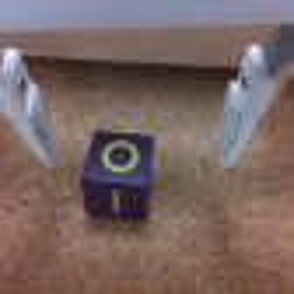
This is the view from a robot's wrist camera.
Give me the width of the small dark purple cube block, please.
Approximately 0.032 m.
